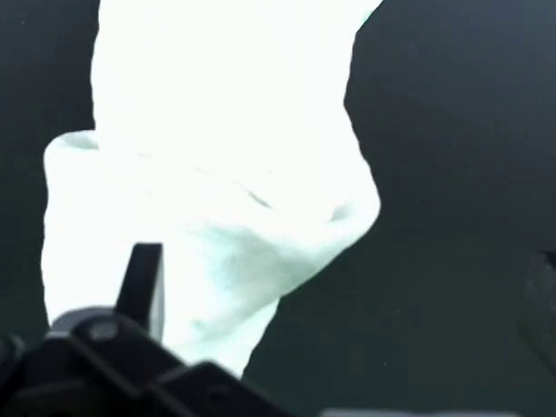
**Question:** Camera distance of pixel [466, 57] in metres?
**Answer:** about 0.375 metres

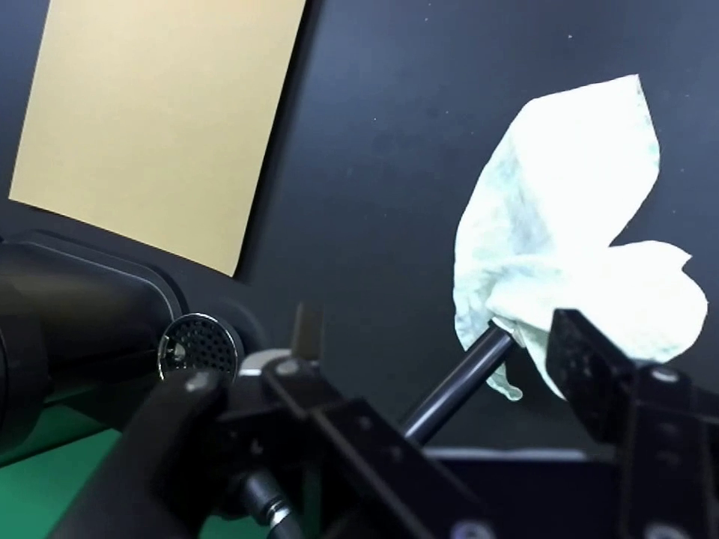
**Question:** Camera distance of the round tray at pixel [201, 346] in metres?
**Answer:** about 0.523 metres

